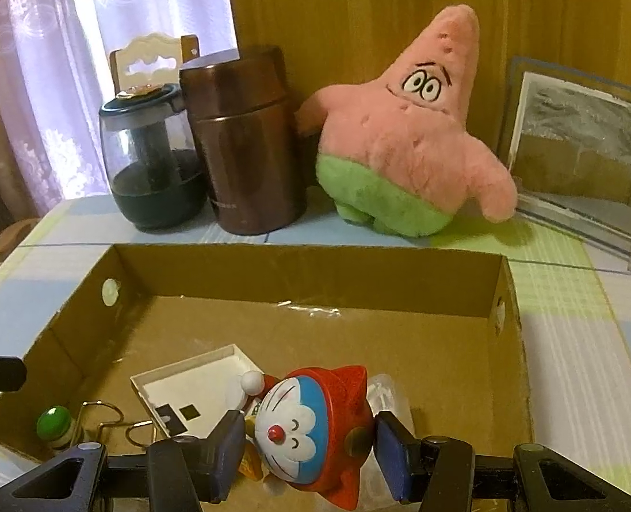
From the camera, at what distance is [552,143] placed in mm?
401

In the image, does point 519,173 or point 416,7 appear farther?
point 519,173

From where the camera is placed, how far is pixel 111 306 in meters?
0.358

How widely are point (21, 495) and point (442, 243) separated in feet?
1.334

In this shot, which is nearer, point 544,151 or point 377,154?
point 377,154

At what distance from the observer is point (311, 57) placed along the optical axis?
452 millimetres

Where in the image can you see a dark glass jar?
[156, 173]

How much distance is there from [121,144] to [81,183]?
1398 millimetres

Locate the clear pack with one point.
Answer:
(386, 391)

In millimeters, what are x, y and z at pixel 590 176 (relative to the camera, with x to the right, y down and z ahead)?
(287, -94, 383)

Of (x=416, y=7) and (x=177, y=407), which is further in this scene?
(x=416, y=7)

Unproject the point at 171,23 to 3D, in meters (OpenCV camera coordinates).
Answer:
(-0.454, -0.771, 1.201)

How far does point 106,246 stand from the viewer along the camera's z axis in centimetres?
48.7

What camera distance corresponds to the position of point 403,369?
0.300 meters

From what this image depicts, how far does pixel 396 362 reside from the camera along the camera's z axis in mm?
306

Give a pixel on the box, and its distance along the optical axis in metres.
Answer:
(311, 276), 0.345 metres

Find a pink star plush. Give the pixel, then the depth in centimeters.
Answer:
(409, 150), 36.8 centimeters

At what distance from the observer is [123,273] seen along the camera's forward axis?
14.89 inches

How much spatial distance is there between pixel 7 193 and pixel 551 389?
226.8cm

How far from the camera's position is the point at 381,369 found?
0.995 ft

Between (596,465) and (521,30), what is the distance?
0.425 metres

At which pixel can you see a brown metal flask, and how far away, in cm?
(242, 150), 42.3 cm
